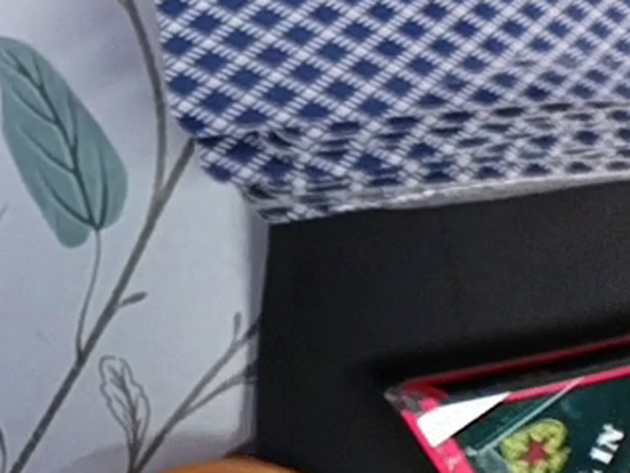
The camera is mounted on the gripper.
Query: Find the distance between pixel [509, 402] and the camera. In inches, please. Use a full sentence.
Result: The distance from the camera to pixel [509, 402] is 4 inches.
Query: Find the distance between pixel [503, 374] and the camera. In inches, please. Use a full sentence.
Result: The distance from the camera to pixel [503, 374] is 4 inches.
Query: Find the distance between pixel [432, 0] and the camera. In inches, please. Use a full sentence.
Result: The distance from the camera to pixel [432, 0] is 3 inches.
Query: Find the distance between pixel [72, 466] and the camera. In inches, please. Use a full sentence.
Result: The distance from the camera to pixel [72, 466] is 4 inches.
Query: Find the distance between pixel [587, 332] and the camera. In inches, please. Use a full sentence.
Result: The distance from the camera to pixel [587, 332] is 4 inches.
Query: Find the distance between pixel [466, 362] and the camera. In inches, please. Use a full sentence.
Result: The distance from the camera to pixel [466, 362] is 4 inches.
